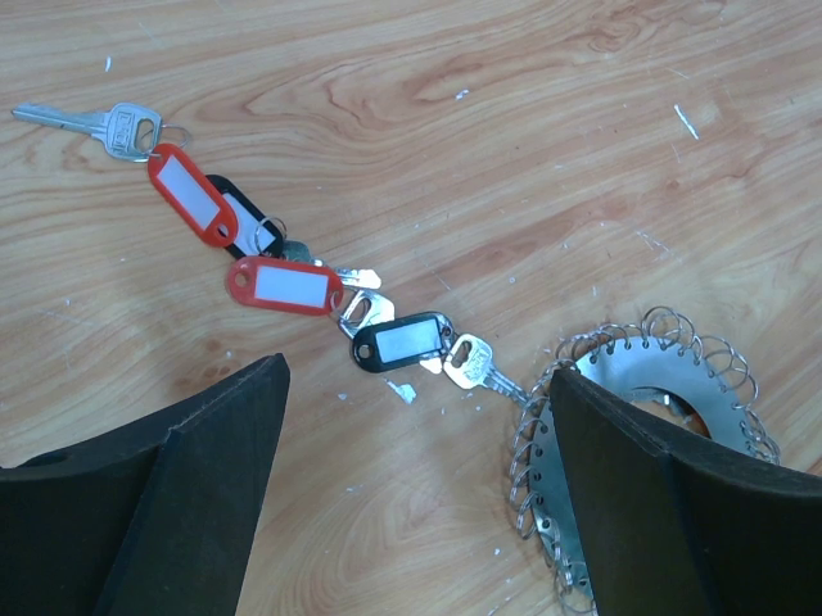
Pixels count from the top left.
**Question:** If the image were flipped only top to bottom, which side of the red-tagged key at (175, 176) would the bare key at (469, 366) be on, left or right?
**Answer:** right

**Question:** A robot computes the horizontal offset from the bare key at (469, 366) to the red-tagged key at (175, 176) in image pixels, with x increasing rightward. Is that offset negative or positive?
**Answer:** negative

